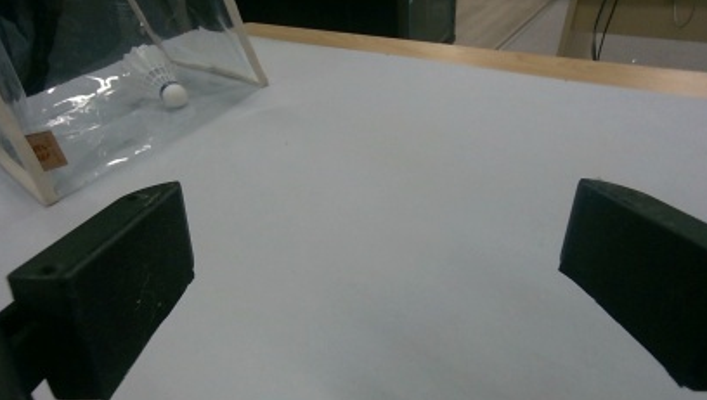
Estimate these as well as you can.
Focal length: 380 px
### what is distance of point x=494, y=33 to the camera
233.6 cm

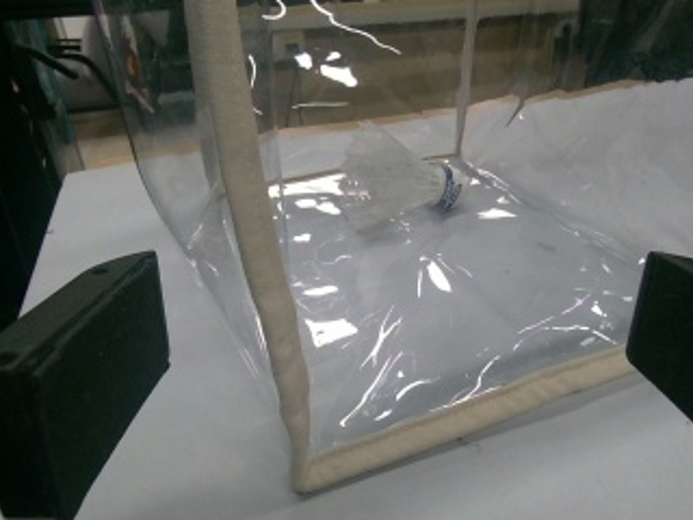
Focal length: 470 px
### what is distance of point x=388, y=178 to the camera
36.0 cm

